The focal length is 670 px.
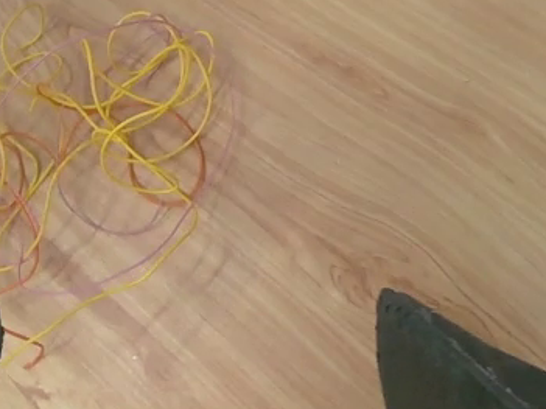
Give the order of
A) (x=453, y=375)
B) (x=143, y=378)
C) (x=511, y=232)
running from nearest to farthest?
(x=453, y=375)
(x=511, y=232)
(x=143, y=378)

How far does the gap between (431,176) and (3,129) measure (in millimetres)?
244

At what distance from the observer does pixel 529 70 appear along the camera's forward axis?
33.0 centimetres

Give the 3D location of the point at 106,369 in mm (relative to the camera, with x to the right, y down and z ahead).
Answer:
(-89, 88, 347)

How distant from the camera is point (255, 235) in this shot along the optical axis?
34.3 centimetres

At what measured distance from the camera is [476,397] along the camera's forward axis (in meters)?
0.092

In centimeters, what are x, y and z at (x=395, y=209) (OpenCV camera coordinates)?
(5.8, 0.3, 33.1)

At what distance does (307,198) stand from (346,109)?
49mm

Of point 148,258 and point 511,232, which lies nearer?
point 511,232

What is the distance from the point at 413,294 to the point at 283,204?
0.077 metres

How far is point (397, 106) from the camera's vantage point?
1.115 ft

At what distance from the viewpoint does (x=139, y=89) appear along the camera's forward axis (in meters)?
0.371

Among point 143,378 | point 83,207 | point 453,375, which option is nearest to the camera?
point 453,375

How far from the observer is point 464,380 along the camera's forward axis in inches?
3.81

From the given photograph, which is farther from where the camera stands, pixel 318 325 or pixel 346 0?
pixel 346 0

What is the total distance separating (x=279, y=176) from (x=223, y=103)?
51 mm

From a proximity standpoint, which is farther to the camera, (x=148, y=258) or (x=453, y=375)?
(x=148, y=258)

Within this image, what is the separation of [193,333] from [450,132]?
161 mm

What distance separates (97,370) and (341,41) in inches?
8.49

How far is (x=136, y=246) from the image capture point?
1.166 ft

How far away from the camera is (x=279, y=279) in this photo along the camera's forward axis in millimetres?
337

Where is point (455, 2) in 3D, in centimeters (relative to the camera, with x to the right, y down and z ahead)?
(8.9, -10.0, 34.3)

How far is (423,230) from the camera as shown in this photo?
327 mm
